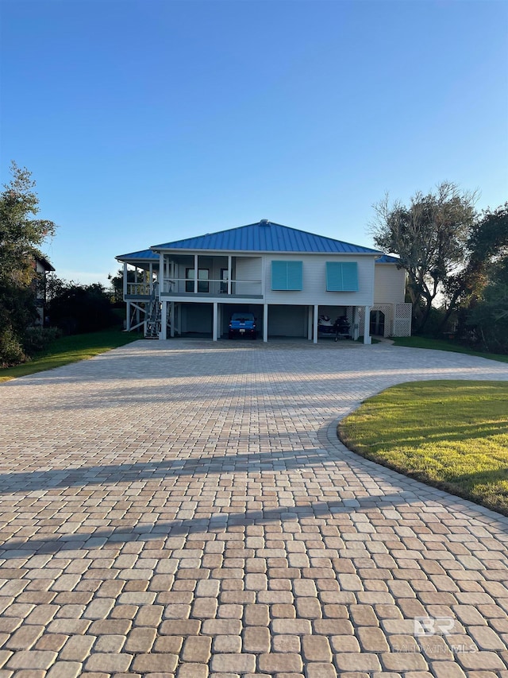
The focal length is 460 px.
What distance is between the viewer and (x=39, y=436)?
22.4 feet

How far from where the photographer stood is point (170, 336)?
28.8 metres

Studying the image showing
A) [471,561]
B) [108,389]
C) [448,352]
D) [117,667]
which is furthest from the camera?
[448,352]

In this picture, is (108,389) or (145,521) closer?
(145,521)

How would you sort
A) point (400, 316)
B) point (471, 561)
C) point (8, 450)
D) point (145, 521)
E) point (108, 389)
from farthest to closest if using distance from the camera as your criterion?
point (400, 316) → point (108, 389) → point (8, 450) → point (145, 521) → point (471, 561)

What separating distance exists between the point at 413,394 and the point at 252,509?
705 cm

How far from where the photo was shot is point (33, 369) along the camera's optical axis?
14.8 m

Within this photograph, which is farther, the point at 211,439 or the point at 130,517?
the point at 211,439

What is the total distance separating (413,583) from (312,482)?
6.30 feet

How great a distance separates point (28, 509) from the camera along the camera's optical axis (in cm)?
423

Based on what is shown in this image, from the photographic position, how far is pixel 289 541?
3.66 metres

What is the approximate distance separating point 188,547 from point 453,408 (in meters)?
6.68

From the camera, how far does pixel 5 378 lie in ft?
43.0

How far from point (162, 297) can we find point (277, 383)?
14498mm

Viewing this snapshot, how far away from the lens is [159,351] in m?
20.4

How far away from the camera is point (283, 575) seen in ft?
10.4

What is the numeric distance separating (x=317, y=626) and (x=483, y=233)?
30.2 meters

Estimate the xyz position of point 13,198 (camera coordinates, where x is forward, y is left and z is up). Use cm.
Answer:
(1880, 974, 570)

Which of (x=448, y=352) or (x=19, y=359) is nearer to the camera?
(x=19, y=359)

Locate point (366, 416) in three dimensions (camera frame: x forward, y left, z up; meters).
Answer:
(8.02, -1.94, -1.35)

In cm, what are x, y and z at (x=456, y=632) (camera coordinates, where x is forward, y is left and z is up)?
(263, -115, -166)

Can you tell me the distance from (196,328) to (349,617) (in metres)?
30.3

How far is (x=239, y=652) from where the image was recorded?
2.44 meters
